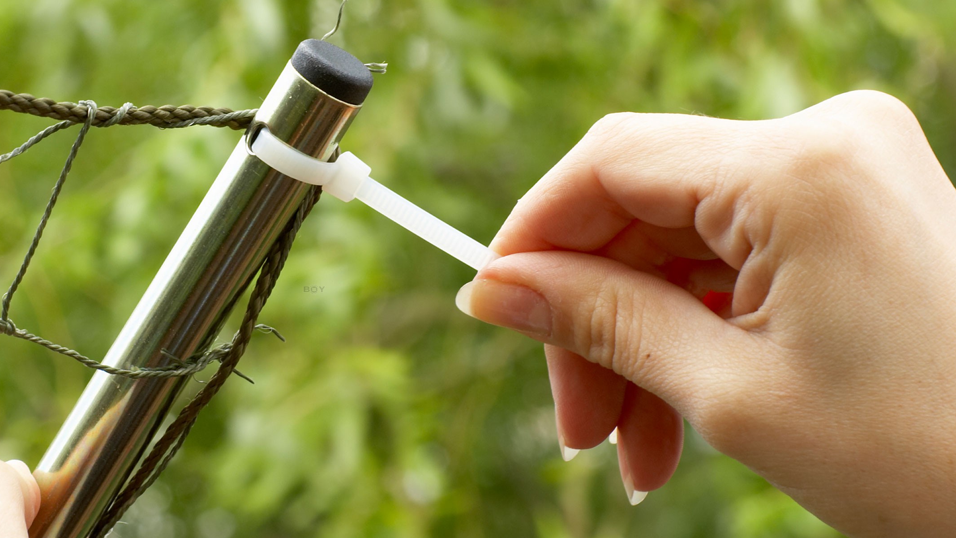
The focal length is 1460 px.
viewer distance to the black rubber cap at column 333, row 71 - 12.0 inches
measured distance the black rubber cap at column 333, row 71 to the stainless steel tube at column 191, row 298 - 2.3 inches
camera-to-stainless steel tube at column 191, row 298 distance - 12.5 inches
